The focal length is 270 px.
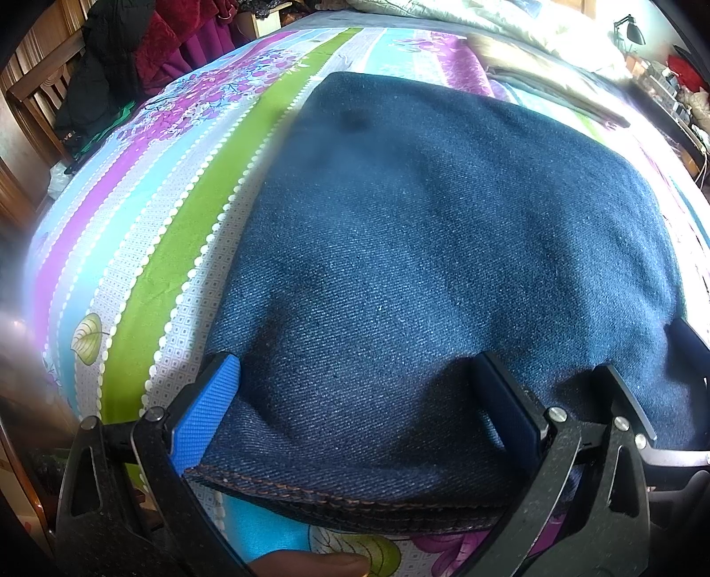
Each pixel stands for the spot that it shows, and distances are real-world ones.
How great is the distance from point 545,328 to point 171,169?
10.92 inches

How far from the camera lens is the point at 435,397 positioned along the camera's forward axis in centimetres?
8.7

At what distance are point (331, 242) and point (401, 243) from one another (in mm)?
29

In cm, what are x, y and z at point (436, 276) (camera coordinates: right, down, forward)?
(3.4, -0.4, 10.5)

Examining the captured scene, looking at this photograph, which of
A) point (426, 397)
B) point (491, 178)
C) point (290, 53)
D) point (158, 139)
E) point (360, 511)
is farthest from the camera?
point (290, 53)

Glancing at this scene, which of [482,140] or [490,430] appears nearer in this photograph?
[490,430]

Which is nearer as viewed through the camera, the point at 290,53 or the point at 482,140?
the point at 482,140

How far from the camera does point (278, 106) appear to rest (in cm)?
21.3

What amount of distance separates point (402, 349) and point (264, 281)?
0.060 metres

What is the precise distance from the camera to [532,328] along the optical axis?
9.2 cm

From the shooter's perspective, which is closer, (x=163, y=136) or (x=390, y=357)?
(x=390, y=357)

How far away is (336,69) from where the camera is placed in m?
0.260

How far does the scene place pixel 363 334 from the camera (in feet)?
0.314

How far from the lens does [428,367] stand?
0.091 metres

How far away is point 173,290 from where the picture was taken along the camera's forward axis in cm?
12.9

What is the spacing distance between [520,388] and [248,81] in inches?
15.69

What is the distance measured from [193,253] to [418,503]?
0.160 metres

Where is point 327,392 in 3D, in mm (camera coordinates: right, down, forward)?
(-8, 36, 88)

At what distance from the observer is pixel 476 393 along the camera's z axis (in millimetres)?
86

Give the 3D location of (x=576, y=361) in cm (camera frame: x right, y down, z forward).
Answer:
(9.8, 3.3, 8.5)

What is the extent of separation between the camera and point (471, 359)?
0.091 m

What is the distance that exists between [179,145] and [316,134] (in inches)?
6.28

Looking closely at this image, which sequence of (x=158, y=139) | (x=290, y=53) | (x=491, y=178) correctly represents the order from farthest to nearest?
(x=290, y=53), (x=158, y=139), (x=491, y=178)
